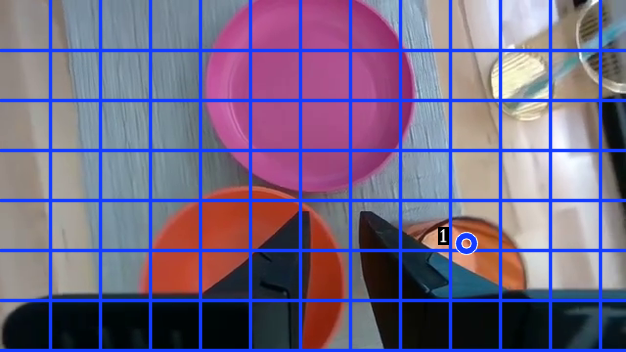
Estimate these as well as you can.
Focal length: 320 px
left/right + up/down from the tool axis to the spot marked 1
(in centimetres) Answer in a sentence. The in-plane displacement between the gripper axis and the spot marked 1 amounts to 11.3 cm right and 8.4 cm down.
